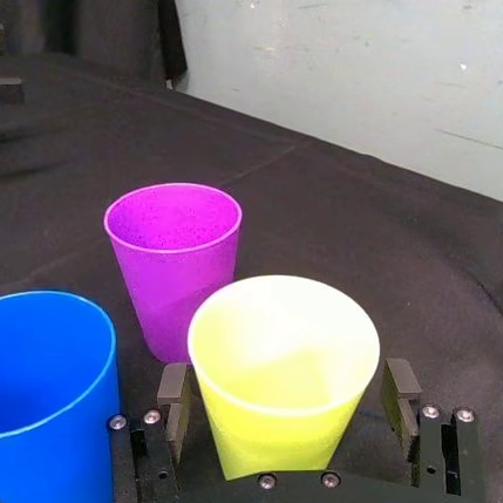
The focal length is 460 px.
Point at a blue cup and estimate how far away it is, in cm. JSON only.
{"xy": [11, 387], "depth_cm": 18.1}
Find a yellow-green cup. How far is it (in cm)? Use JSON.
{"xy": [284, 348], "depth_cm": 19.3}
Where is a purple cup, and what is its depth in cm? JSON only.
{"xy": [172, 233], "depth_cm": 25.3}
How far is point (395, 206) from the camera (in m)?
0.395
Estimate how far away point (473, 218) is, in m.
0.381
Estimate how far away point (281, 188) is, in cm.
41.7
